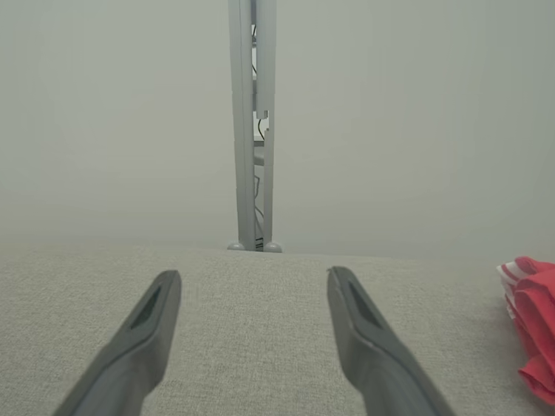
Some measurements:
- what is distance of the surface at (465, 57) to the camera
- 61.6 cm.
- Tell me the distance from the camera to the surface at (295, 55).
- 63.8 cm.
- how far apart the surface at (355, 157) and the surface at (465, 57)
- 22.3 cm.
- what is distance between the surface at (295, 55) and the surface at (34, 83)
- 48.3 cm.
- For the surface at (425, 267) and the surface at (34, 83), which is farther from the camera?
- The surface at (34, 83).
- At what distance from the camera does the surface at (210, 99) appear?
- 66.4 cm.
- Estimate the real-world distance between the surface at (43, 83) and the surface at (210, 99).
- 31.7 cm.
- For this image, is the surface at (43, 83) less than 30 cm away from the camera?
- No.
